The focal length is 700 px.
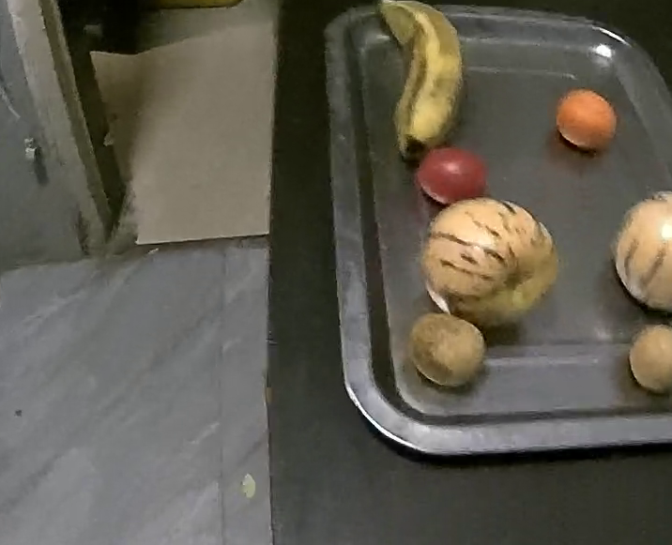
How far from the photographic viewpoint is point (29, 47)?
0.937 m

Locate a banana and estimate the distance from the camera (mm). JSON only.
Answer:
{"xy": [430, 78], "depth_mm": 357}

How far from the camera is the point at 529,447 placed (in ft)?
0.821

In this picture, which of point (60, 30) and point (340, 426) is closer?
point (340, 426)

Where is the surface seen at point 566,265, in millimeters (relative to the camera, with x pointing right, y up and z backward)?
(110, 5, -325)

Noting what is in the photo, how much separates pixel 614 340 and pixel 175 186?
1223 mm

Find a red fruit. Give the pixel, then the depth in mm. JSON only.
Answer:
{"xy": [451, 173], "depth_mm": 327}

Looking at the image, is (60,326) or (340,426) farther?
(60,326)

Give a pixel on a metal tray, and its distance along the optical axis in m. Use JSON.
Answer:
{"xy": [374, 297], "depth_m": 0.295}

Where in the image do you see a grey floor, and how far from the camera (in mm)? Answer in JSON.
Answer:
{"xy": [84, 381], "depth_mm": 1147}

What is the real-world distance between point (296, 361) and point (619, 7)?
410 mm

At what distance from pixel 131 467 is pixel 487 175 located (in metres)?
0.870

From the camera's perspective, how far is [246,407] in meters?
1.109

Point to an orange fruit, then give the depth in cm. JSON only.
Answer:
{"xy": [586, 120], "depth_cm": 36.0}

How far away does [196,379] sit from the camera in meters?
1.144

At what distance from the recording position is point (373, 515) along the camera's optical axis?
9.67 inches

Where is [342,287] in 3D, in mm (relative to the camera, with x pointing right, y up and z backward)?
(3, -6, -293)

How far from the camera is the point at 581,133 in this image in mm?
364

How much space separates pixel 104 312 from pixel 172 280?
139 mm

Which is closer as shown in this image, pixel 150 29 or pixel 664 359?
pixel 664 359

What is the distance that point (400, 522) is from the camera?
24.4 cm

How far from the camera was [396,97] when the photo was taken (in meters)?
0.399
